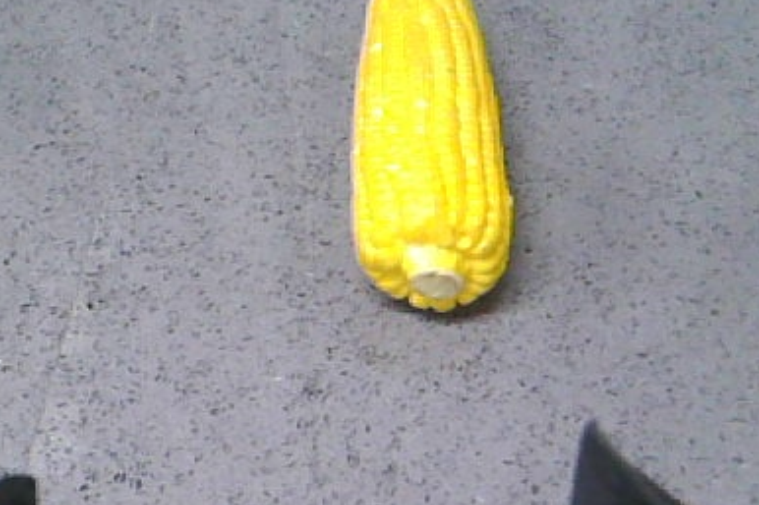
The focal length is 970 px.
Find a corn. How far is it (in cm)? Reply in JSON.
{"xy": [435, 211], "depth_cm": 29.1}
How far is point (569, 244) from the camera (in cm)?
33.9
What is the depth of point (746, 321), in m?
0.315
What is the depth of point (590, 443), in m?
0.112
